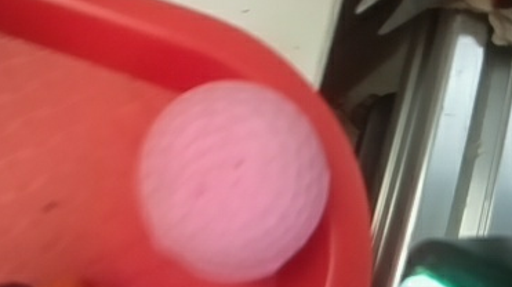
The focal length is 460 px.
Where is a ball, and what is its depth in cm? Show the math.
Location: (235, 181)
Edge pixels: (174, 258), (290, 100)
Apparent span = √((290 − 174)² + (258 − 100)²) = 196 px
Physical span ≈ 4.0 cm
Depth = focal length × physical span / apparent span = 460 × 4.0 / 196 = 9.4 cm
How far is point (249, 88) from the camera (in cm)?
9.4
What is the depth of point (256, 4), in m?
0.132
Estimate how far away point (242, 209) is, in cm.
8.7
